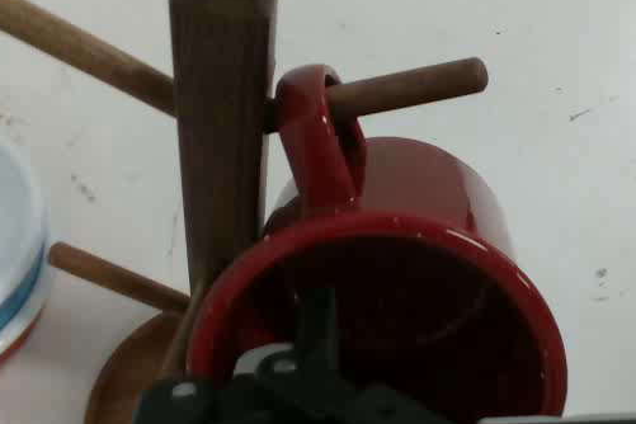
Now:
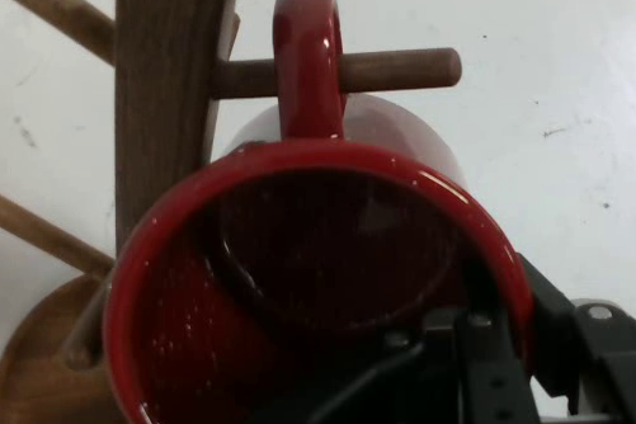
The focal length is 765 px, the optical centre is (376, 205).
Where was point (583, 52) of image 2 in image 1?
[597, 33]
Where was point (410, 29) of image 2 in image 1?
[425, 37]
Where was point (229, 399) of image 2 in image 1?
hidden
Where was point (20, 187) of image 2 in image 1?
[85, 240]
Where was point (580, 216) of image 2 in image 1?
[618, 193]
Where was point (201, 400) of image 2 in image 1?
hidden
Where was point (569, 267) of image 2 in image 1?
[613, 244]
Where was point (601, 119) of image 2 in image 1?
[624, 96]
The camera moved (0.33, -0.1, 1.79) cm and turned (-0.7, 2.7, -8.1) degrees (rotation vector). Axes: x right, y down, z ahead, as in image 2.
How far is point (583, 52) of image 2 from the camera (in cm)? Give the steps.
Same point in image 1: (597, 33)
Lens distortion: small
Without the rotation = (597, 33) rotated by (0.7, -2.7, 8.1) degrees = (581, 56)
Parallax in y = 56 - 52 = 4 px, too small to triangulate
Depth by eye ≈ 64.8 cm
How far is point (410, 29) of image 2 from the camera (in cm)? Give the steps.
Same point in image 1: (425, 37)
Lens distortion: small
Without the rotation = (425, 37) rotated by (0.7, -2.7, 8.1) degrees = (413, 34)
Parallax in y = 34 - 29 = 5 px, too small to triangulate
Depth by eye ≈ 59.6 cm
